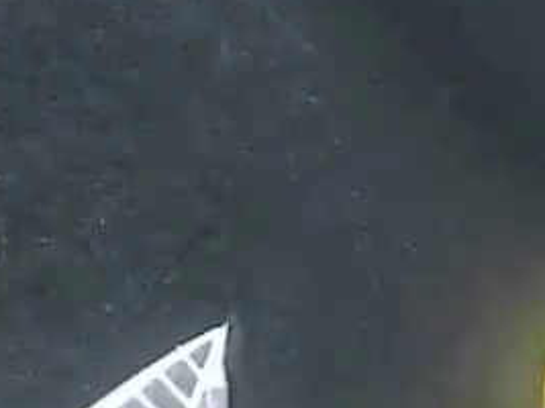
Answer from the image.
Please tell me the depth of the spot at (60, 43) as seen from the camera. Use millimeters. 224 mm
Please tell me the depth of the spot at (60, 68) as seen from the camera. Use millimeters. 221 mm
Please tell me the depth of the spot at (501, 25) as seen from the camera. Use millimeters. 331 mm
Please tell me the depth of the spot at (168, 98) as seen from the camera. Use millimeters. 234 mm
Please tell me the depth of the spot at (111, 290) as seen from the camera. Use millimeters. 203 mm
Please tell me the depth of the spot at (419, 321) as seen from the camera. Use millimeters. 248 mm
